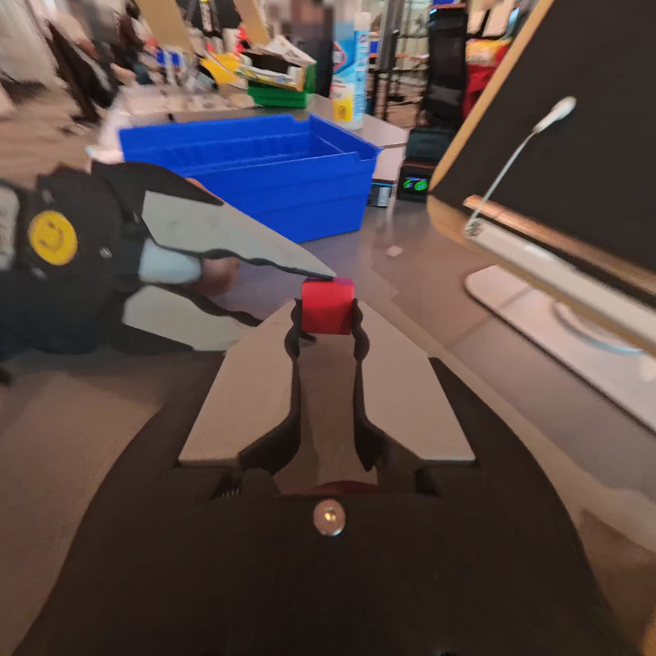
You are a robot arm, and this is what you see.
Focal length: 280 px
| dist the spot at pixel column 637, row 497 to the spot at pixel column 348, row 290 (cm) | 23 |
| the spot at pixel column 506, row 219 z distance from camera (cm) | 21 |
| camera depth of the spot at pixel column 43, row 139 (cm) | 321 |
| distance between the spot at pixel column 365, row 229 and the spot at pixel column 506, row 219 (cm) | 21 |
